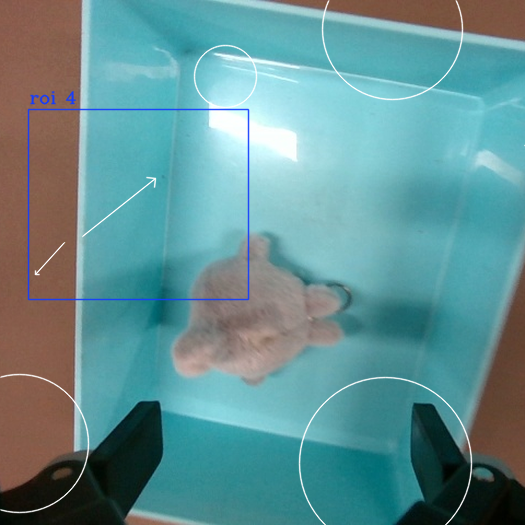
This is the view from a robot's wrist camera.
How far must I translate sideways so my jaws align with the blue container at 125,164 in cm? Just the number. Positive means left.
10.7
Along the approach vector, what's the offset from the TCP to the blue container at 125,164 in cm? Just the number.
10.9
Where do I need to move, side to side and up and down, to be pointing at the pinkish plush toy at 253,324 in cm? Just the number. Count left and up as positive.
2.9, 1.4
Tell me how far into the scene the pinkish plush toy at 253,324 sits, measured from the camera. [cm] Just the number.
28.1
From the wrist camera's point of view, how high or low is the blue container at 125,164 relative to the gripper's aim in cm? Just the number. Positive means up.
11.7
